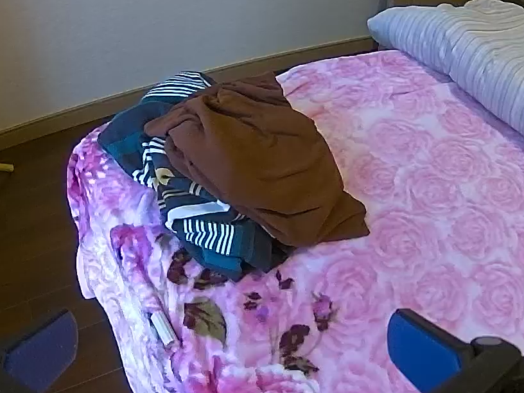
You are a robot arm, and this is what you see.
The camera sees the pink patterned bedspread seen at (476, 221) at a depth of 74 cm.
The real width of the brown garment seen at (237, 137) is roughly 28 cm.
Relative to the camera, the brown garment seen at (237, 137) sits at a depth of 63 cm.
